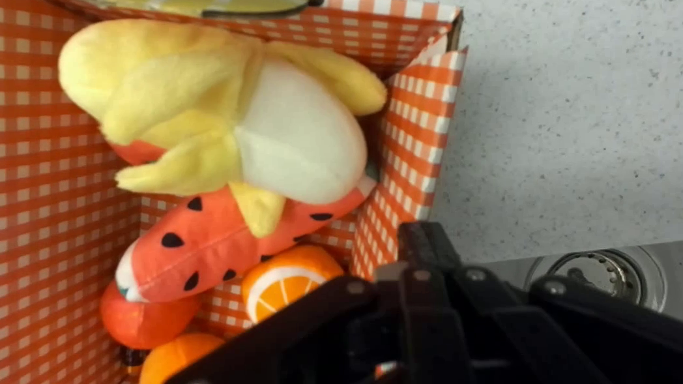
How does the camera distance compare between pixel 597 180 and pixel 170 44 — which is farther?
pixel 597 180

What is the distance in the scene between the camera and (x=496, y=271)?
0.289 metres

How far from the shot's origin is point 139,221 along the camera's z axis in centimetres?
29.8

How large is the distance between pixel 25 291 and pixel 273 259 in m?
0.118

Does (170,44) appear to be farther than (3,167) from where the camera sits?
No

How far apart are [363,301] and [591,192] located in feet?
0.643

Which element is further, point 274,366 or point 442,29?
point 442,29

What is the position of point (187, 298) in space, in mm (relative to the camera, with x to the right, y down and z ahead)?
(-85, 59, 262)

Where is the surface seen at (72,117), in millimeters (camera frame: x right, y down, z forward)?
(-129, -36, 227)

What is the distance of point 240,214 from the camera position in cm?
22.9

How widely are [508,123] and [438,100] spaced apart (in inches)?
4.29

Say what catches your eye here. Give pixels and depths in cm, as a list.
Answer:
- watermelon slice [204, 244]: 22.9 cm
- peeled banana [302, 134]: 18.2 cm

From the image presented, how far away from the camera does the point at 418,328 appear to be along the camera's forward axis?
98mm

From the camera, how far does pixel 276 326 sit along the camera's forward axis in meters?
0.105

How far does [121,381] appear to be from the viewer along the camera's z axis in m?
0.311

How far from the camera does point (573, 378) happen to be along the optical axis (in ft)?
0.271

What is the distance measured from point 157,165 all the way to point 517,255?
0.657 ft

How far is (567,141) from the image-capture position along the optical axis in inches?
10.11
